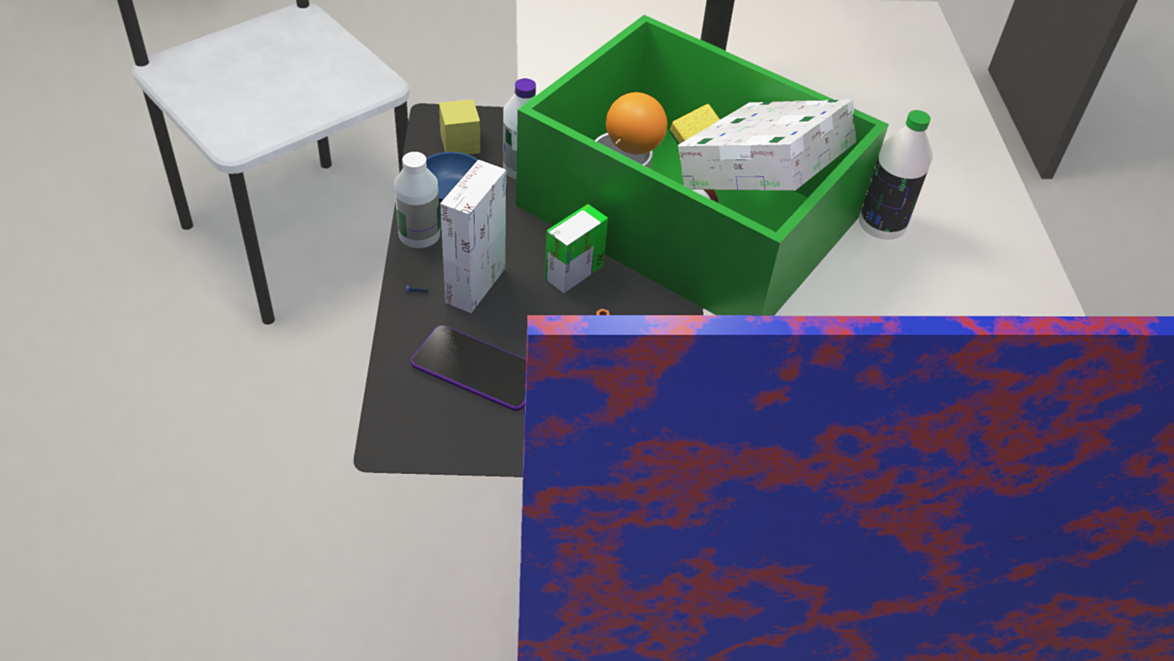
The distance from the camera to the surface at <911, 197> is 156 cm.
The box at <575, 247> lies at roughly 146 cm from the camera.
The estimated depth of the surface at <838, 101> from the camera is 152 cm.
